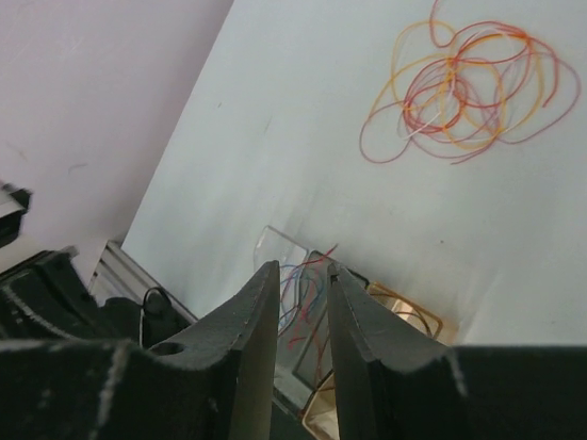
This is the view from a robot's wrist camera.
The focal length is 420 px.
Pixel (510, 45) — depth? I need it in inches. Around 17.5 inches.
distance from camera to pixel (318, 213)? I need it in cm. Looks like 54.9 centimetres.
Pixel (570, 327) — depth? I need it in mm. Pixel (570, 327) sits about 351 millimetres away.
